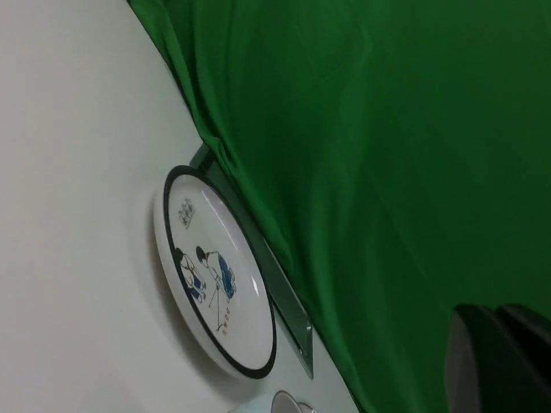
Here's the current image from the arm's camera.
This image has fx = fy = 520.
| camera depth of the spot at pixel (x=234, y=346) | 428 millimeters |
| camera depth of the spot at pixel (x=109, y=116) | 420 millimeters |
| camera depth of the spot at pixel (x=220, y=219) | 511 millimeters |
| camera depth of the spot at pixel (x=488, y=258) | 699 millimeters |
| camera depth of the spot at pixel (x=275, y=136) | 637 millimeters |
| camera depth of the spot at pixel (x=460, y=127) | 631 millimeters |
